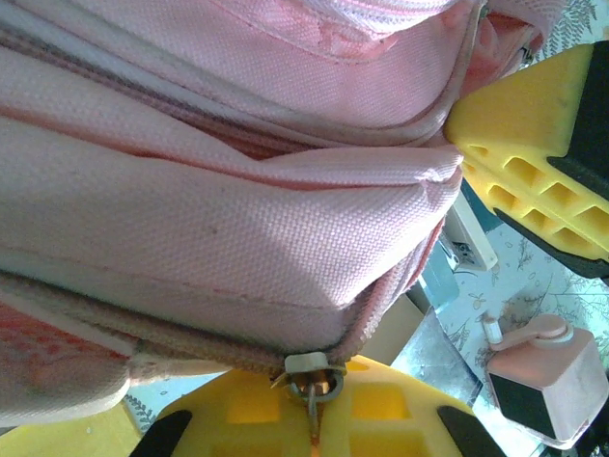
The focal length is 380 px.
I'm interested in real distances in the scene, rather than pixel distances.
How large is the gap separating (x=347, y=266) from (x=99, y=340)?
0.175ft

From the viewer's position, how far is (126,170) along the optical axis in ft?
0.235

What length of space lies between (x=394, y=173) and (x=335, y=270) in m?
0.026

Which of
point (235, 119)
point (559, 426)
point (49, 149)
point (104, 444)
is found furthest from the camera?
point (559, 426)

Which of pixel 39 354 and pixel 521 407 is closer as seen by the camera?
pixel 39 354

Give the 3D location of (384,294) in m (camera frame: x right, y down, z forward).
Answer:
(0.019, 0.015, 0.087)

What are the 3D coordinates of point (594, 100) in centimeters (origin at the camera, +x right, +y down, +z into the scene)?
(7.2, -3.2, 9.3)

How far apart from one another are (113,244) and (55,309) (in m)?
0.019

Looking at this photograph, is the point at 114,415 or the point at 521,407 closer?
the point at 114,415

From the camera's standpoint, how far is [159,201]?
7.2 cm

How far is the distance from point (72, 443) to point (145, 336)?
0.134 metres

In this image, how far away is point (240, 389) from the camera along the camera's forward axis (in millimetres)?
73

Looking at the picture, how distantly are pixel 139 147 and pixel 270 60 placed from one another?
39 mm

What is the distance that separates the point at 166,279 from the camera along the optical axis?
74 millimetres

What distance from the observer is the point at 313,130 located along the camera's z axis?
3.91 inches

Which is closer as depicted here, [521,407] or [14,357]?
[14,357]

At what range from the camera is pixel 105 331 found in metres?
0.078

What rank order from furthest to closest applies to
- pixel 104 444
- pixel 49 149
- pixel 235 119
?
pixel 104 444 > pixel 235 119 > pixel 49 149

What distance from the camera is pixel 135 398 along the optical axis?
0.190m

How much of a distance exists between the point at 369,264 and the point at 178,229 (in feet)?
0.131

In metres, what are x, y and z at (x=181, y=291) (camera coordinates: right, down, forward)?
(-0.025, 0.013, 0.075)

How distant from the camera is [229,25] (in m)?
0.087

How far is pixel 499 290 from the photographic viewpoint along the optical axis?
1.057 feet
